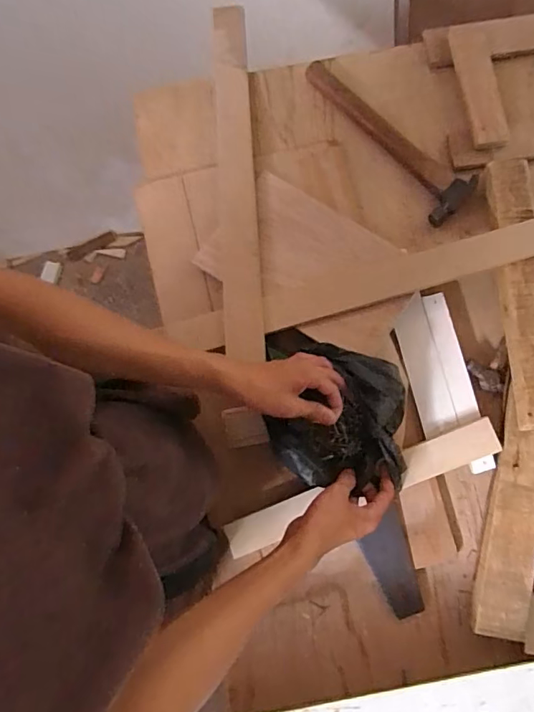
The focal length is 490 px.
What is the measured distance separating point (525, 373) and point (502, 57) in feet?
1.660

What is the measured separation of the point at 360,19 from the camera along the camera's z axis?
4.049 feet

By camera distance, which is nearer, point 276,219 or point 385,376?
point 385,376

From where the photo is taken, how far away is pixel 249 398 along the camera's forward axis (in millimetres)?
523

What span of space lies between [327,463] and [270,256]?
0.927ft

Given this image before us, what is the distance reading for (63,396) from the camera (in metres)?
0.370

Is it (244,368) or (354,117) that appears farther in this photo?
(354,117)

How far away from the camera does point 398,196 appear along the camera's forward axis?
27.01 inches

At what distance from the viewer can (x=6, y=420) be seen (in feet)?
1.096

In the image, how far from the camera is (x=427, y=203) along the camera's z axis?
0.681 m

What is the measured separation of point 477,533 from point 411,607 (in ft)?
0.420

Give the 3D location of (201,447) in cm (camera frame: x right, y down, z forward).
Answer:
(-6.2, 10.0, 55.2)

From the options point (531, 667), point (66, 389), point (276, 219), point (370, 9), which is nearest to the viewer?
point (66, 389)

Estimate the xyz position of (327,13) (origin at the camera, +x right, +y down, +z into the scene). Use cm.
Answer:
(17.7, -89.6, 125.8)

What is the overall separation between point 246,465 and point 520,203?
51.6 centimetres

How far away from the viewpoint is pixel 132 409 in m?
0.501

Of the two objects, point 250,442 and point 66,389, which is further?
point 250,442

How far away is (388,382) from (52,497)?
1.240 ft

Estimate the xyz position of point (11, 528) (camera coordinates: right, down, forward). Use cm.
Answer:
(-14.9, 10.4, 32.2)

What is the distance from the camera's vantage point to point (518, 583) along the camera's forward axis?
1.837ft

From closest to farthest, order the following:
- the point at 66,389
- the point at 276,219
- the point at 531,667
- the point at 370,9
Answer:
the point at 66,389 → the point at 531,667 → the point at 276,219 → the point at 370,9

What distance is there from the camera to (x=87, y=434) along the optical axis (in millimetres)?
384

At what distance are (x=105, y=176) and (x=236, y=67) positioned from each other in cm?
83.5
